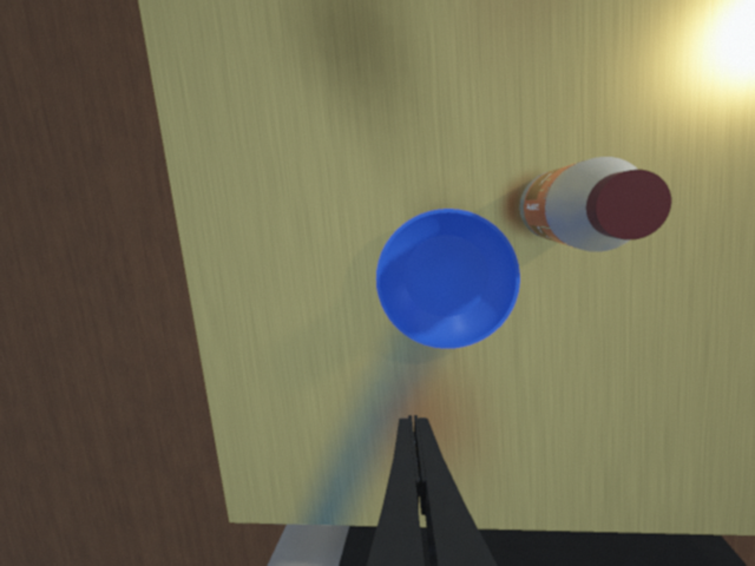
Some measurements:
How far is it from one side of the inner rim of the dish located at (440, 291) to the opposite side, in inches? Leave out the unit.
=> 3.8
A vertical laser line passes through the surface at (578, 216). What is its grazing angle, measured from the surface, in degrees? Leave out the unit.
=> 25
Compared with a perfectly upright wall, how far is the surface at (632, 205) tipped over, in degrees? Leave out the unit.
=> 90
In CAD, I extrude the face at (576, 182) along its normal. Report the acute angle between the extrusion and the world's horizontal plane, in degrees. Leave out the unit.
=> 25
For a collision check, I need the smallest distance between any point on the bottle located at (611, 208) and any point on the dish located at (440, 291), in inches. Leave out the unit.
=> 0.7
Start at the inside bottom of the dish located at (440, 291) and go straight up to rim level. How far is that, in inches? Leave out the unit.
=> 0.7
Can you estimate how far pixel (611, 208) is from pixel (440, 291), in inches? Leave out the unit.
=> 6.0
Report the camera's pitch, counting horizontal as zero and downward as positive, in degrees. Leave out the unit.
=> 77
